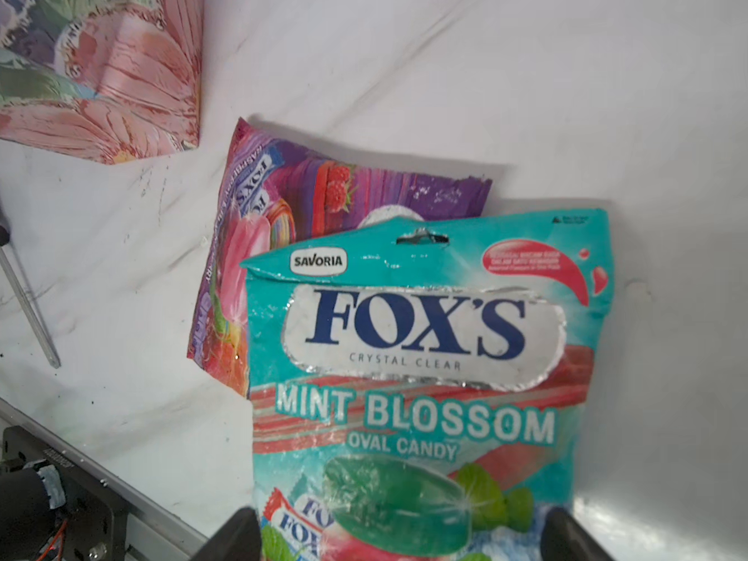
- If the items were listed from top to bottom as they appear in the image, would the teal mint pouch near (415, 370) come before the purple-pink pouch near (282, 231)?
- No
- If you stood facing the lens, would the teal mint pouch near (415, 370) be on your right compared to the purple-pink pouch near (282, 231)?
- No
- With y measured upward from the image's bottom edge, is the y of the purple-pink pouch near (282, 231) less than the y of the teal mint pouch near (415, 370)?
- No
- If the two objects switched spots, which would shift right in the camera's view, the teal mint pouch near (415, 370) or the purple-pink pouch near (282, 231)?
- The purple-pink pouch
